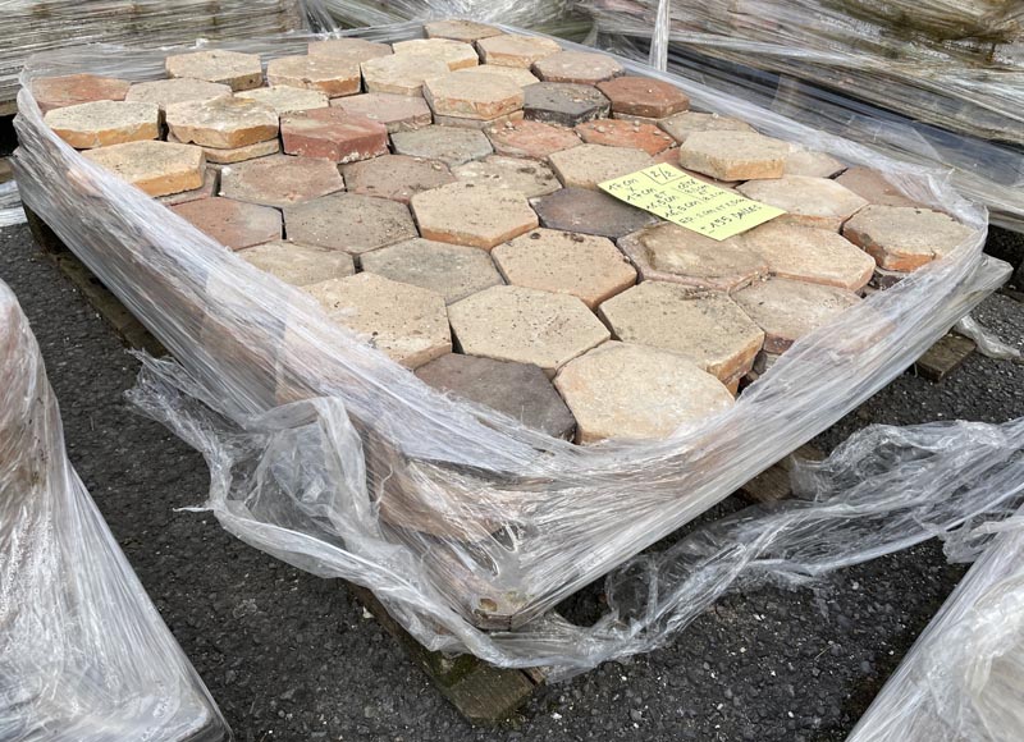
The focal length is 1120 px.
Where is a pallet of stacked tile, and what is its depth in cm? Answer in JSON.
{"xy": [484, 268], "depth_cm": 133.0}
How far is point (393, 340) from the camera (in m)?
1.17
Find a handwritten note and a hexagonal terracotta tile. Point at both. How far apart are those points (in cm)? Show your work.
Handwritten note: at (690, 201), depth ≈ 147.5 cm
Hexagonal terracotta tile: at (636, 393), depth ≈ 114.7 cm
Offset in the image plane ≈ 26.8 cm
Depth offset = 147.5 - 114.7 = 32.8 cm
Total distance = √(offset in the image plane² + depth offset²) = √(26.8² + 32.8²) = 42.4 cm
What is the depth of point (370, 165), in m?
1.53
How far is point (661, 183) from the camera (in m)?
1.51
